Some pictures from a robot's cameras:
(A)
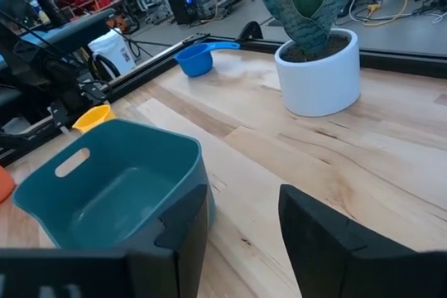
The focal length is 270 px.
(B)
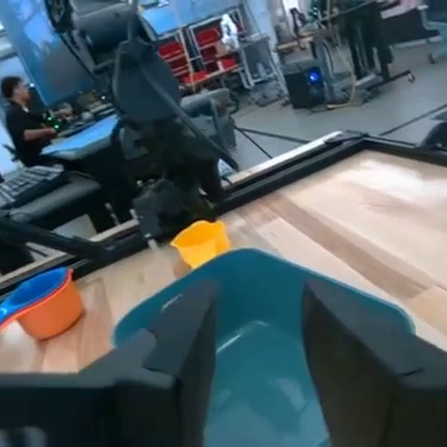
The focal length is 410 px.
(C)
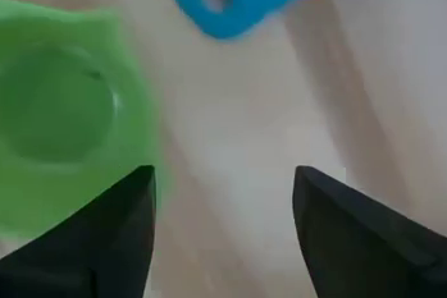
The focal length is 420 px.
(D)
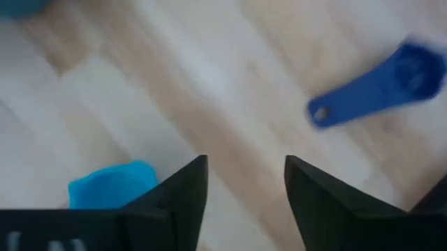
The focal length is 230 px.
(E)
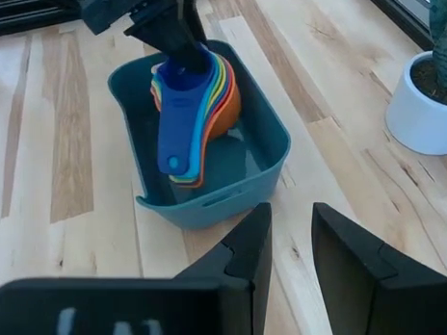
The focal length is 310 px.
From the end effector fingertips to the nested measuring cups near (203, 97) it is 22.0 centimeters.
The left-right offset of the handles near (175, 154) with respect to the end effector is 9.2 centimeters to the left.
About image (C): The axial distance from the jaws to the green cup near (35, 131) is 2.9 centimeters.
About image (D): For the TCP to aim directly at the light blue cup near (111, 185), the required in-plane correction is 8.5 centimeters to the left and 3.2 centimeters down.
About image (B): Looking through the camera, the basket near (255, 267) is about 36.8 centimeters away.
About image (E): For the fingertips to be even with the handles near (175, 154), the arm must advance 17.9 centimeters.
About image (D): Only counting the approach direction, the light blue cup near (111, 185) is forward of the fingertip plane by 2.9 centimeters.
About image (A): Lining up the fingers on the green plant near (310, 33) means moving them 9.4 centimeters to the right and 7.4 centimeters up.
